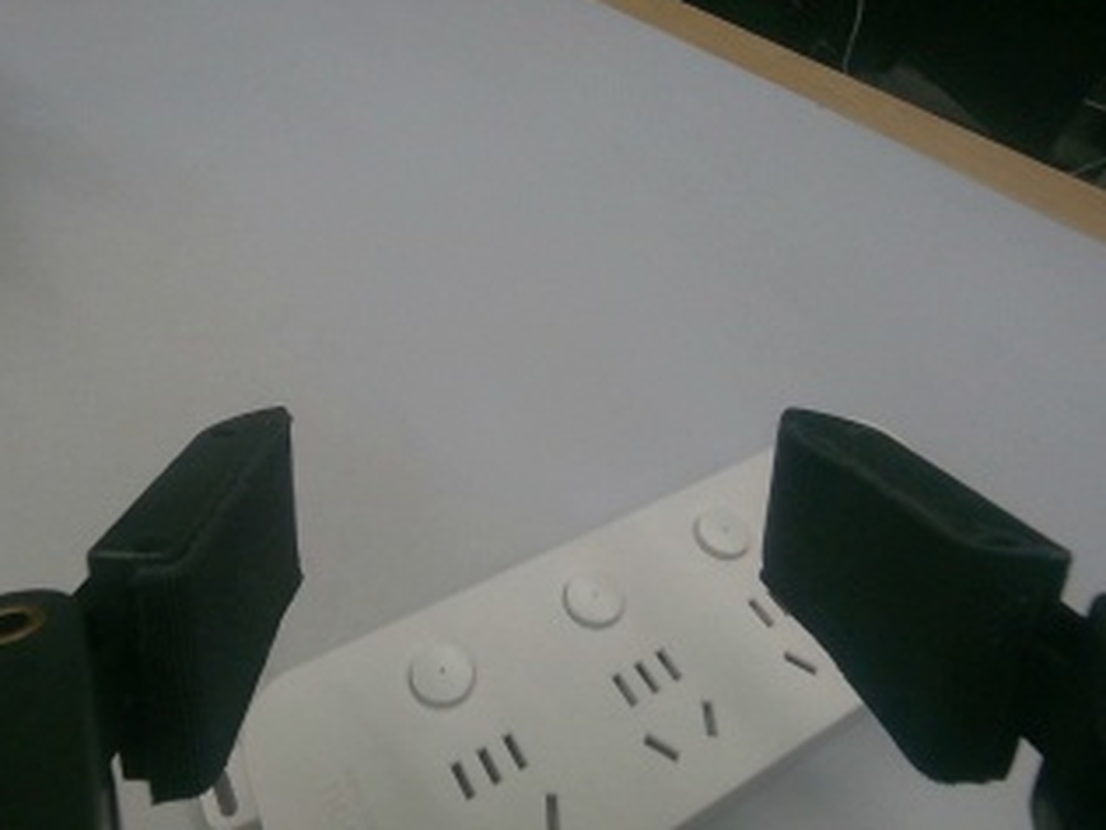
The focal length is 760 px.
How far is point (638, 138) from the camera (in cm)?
40.8
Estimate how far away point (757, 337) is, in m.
0.307
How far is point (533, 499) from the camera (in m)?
0.247
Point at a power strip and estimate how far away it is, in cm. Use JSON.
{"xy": [593, 691], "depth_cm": 17.4}
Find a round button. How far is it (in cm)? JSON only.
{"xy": [439, 674], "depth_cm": 17.3}
